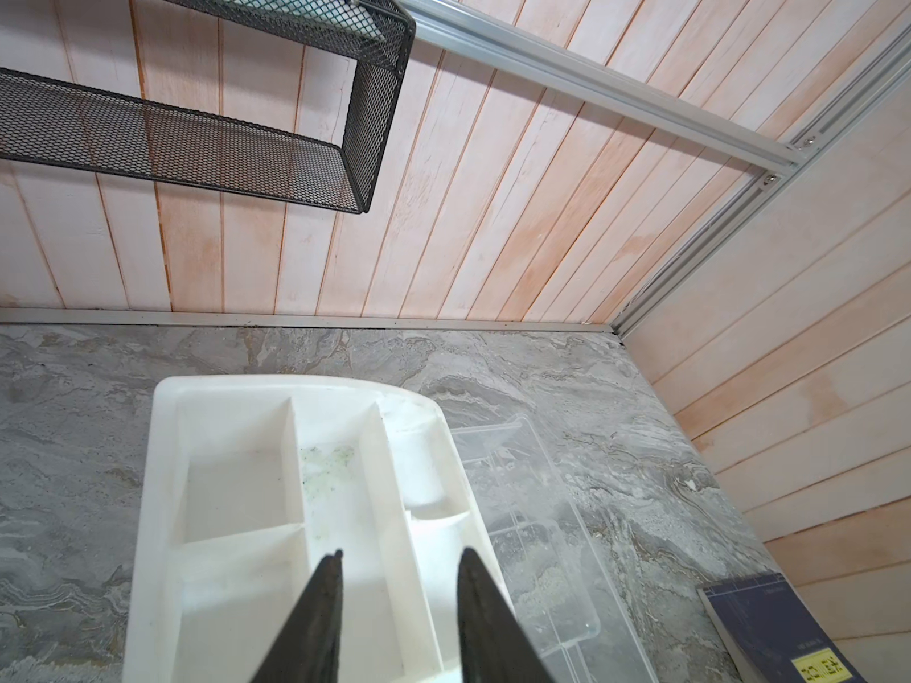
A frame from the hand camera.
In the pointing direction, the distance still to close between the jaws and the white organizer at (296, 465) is 7.9 cm.
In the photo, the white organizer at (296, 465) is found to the left of the gripper.
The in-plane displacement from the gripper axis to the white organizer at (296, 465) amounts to 4.9 cm to the left and 4.2 cm down.
